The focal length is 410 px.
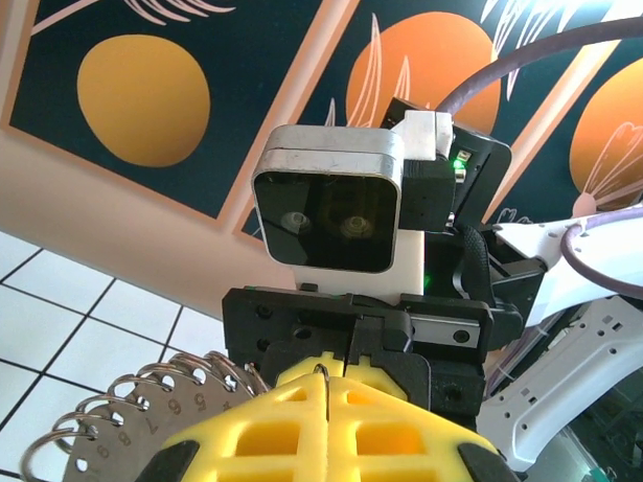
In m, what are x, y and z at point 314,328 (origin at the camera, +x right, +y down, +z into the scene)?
(-0.003, 0.031, 0.147)

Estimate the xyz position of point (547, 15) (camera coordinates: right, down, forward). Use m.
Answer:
(0.308, -0.308, 0.564)

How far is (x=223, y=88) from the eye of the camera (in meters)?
0.57

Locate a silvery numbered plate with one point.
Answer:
(123,427)

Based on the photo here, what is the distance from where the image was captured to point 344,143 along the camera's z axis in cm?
11.9

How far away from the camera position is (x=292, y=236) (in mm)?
129

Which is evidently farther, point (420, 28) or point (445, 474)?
point (420, 28)

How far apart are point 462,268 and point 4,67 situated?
0.63 metres

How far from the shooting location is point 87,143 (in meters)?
0.59

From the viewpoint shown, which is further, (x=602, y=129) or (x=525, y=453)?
(x=602, y=129)

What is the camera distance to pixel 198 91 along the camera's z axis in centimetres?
57.2

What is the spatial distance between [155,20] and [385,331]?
0.56 meters

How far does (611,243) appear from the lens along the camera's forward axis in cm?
29.2

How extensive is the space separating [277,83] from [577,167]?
491 mm

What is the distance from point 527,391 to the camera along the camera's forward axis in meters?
0.42

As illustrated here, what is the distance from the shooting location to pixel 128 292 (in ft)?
1.86

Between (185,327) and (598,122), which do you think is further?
(598,122)

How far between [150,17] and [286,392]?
1.934 ft
